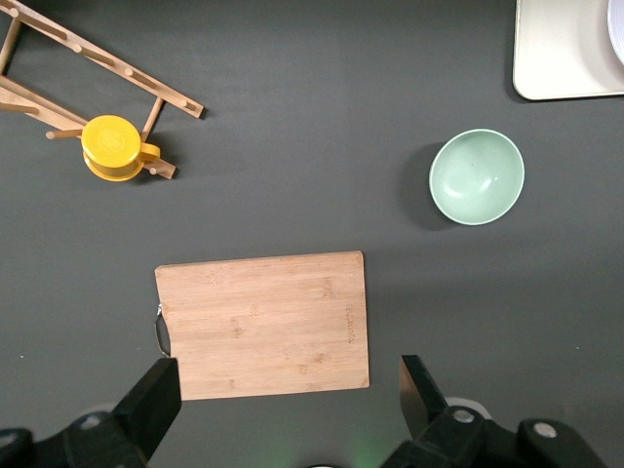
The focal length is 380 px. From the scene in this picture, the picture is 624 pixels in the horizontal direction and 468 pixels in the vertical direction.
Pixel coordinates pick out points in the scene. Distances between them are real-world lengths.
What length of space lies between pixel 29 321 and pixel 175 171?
35.9 cm

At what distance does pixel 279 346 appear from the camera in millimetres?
625

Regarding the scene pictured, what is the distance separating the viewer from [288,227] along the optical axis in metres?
0.596

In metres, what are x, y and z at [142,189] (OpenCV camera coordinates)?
(-0.266, -0.075, 0.582)

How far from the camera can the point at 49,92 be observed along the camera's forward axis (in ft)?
1.804

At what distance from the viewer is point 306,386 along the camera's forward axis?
642 mm

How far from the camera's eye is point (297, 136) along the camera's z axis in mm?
568

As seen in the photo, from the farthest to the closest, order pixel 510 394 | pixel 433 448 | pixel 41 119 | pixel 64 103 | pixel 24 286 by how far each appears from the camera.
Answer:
pixel 510 394 > pixel 24 286 > pixel 64 103 > pixel 41 119 > pixel 433 448

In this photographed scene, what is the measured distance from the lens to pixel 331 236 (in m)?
0.600

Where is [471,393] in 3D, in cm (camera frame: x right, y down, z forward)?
(27.6, 27.4, 66.1)

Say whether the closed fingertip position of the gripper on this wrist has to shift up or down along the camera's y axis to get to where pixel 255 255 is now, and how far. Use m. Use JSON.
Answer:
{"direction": "up", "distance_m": 0.034}

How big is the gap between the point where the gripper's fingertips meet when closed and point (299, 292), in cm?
44.2

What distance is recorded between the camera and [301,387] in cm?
64.3

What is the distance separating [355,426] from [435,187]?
44.0 centimetres

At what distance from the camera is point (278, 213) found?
592 mm

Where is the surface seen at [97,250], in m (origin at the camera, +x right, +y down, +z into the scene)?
(-0.349, 0.019, 0.601)

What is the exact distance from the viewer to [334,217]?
59.4cm

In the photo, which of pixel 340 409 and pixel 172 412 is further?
pixel 340 409

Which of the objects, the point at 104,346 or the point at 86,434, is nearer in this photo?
the point at 86,434

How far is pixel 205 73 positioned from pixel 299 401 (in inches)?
21.81

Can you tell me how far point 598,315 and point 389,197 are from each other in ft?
1.354

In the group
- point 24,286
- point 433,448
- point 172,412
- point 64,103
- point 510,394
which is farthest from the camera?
point 510,394

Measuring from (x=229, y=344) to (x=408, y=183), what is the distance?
0.388 metres

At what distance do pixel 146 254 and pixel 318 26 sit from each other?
43.4 cm

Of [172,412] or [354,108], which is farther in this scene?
[354,108]

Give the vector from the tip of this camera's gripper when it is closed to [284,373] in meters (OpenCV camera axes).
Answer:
(-0.041, 0.167, 0.472)

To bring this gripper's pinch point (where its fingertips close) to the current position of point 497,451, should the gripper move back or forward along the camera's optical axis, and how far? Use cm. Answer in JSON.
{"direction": "back", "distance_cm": 6.6}
